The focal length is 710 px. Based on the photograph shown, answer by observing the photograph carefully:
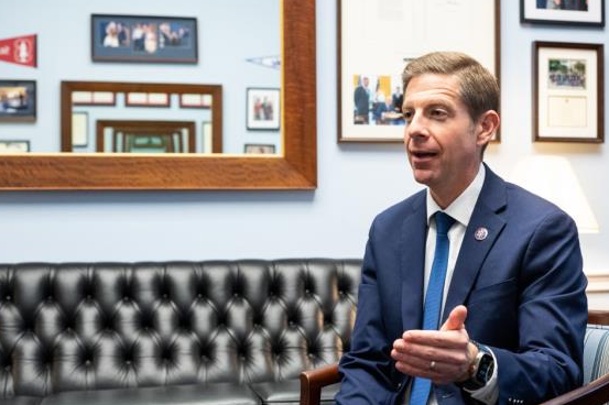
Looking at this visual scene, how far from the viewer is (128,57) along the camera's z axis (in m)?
3.44

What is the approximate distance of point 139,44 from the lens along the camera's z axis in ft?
11.3

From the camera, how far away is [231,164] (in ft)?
11.5

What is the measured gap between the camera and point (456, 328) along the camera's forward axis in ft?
5.06

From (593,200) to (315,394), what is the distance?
252cm

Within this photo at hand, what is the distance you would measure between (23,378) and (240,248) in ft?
3.80

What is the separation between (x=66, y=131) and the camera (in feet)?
11.0

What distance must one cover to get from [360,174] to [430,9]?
0.96m

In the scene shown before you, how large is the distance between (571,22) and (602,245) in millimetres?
1261

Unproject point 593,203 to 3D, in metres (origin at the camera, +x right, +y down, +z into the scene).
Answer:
(1.62, 0.00, 3.96)

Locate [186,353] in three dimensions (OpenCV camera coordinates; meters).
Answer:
(-0.52, 0.67, 3.10)

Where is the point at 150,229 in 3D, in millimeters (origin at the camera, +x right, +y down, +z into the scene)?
(-753, 132, 3444)

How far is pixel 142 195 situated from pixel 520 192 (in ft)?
6.63

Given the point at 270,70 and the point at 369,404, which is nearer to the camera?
the point at 369,404

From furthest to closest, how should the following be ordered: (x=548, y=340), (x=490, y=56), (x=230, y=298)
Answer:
(x=490, y=56), (x=230, y=298), (x=548, y=340)

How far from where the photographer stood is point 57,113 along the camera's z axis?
3.37m

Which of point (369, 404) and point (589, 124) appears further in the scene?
point (589, 124)

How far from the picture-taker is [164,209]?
3462 mm

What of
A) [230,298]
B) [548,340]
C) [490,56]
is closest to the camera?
[548,340]

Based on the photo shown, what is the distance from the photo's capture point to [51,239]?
11.0 ft

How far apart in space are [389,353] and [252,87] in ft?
6.23

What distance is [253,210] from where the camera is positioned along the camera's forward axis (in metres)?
3.56
